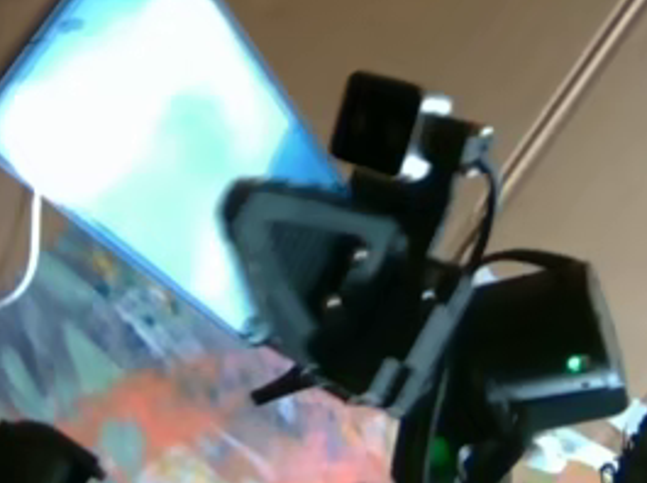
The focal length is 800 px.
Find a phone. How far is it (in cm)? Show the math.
Pixel: (137, 113)
Edges: (102, 243), (249, 45)
Size in the image = sqrt((249 - 102)**2 + (243 - 45)**2) = 247 px
Real size ~ 7.5 cm
Depth = focal length * real size / size in the image = 800 * 7.5 / 247 = 24.3 cm
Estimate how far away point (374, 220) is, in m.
0.305
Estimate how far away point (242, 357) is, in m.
1.133
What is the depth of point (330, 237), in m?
0.297
